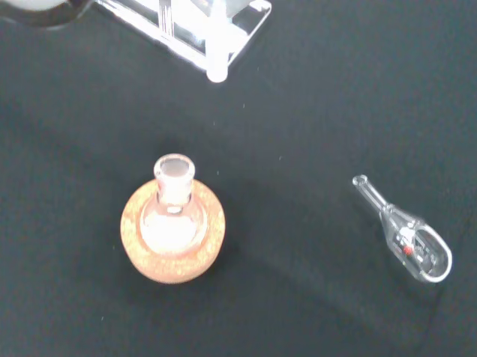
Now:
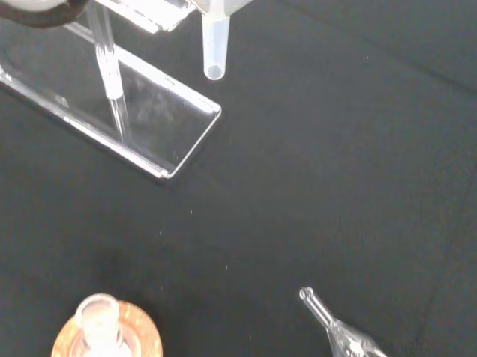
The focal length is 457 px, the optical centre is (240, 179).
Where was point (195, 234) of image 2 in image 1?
[248, 125]
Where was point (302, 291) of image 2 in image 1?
[355, 178]
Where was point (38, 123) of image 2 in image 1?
[90, 16]
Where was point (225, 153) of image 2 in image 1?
[275, 50]
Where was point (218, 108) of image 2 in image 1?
[268, 6]
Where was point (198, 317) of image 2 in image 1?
[254, 199]
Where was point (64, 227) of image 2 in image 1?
[122, 114]
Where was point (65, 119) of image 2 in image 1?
[117, 13]
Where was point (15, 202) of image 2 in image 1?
[73, 88]
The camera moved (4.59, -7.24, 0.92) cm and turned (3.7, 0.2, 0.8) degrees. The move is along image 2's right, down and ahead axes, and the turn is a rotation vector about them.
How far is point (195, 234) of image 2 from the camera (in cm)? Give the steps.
Same point in image 1: (248, 125)
Lens distortion: small
Corrected for the turn = (248, 125) rotated by (-3.7, -0.2, -0.8) degrees = (246, 155)
Disparity in y = 155 - 234 = -79 px
Pixels from centre = 155 - 179 = -24 px
Depth = (focal length · move down - pixels from centre · move ahead) / disparity = (457 · (-7.24) - (-24) · 0.92) / (-79) = (-3308.68 - (-22.08)) / (-79) = -3286.6 / (-79) = 41.6 cm
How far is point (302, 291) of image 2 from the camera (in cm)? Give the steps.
Same point in image 1: (355, 178)
Lens distortion: small
Corrected for the turn = (355, 178) rotated by (-3.7, -0.2, -0.8) degrees = (354, 206)
Disparity in y = 206 - 291 = -85 px
Pixels from centre = 206 - 179 = 27 px
Depth = (focal length · move down - pixels from centre · move ahead) / disparity = (457 · (-7.24) - 27 · 0.92) / (-85) = (-3308.68 - 24.84) / (-85) = -3333.52 / (-85) = 39.2 cm
